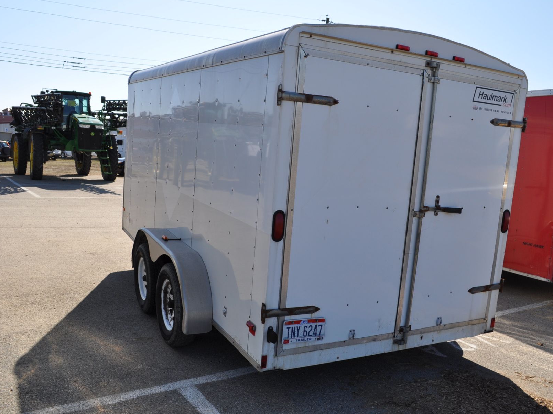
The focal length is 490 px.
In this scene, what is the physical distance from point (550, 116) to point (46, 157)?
60.1 feet

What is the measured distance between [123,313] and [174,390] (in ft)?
6.43

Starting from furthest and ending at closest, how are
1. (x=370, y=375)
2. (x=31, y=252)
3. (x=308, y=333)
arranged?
(x=31, y=252) > (x=370, y=375) > (x=308, y=333)

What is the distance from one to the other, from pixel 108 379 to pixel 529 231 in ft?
19.5

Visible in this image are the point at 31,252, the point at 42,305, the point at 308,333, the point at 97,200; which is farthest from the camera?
the point at 97,200

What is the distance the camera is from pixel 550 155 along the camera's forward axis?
265 inches

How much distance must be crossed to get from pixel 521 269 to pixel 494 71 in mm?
4048

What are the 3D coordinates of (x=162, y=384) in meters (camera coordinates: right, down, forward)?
(-0.91, 1.42, 3.97)

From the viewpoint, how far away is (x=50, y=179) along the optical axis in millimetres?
20023

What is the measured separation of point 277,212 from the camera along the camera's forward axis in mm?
3370

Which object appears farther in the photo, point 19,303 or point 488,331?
point 19,303

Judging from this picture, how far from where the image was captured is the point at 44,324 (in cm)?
511

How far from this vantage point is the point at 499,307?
21.7 feet

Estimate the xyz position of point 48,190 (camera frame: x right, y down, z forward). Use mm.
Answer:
(-7417, -556, 16191)

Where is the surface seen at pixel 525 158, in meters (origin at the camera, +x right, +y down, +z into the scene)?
(3.60, -0.71, 7.09)

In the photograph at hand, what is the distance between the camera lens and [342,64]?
3459 mm

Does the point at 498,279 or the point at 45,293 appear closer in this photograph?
the point at 498,279

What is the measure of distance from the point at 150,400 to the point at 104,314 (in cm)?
204

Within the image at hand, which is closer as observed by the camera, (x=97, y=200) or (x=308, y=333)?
(x=308, y=333)

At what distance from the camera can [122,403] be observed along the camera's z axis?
3649 mm

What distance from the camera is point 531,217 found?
23.1ft

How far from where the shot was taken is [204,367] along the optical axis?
4.32 m

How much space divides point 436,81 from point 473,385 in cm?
260
